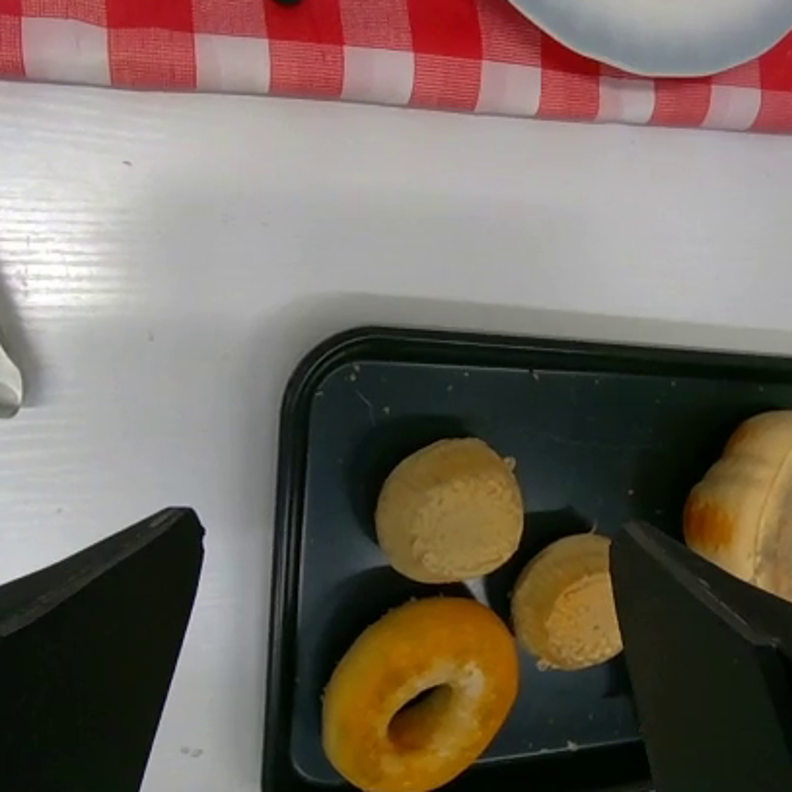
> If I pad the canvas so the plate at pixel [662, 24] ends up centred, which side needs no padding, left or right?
left
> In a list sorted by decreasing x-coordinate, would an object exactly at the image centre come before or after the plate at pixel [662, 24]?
after
